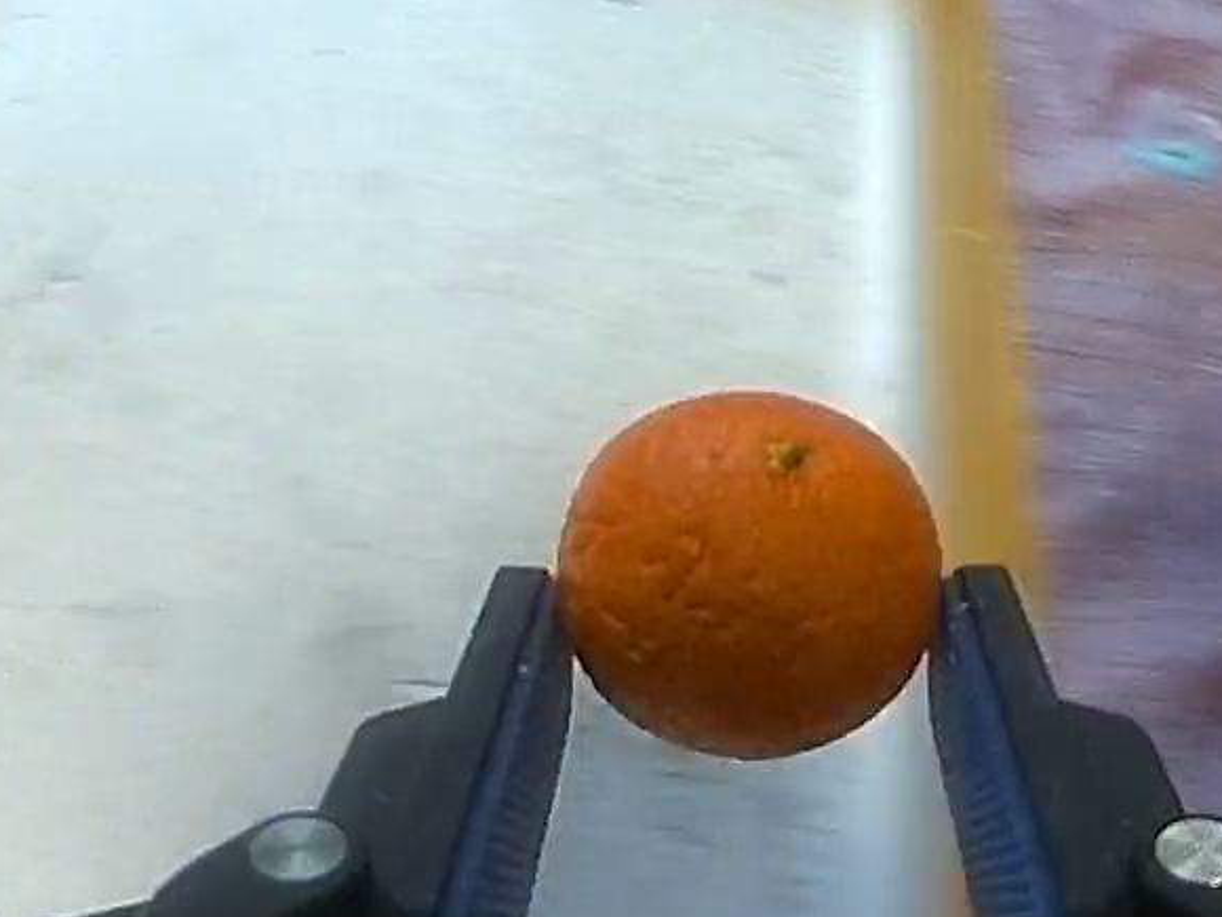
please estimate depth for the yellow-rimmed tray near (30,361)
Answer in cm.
18.9 cm
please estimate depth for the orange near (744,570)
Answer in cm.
10.4 cm
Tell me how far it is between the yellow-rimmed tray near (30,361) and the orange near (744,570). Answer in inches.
5.7 in
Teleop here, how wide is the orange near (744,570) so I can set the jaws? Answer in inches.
1.3 in
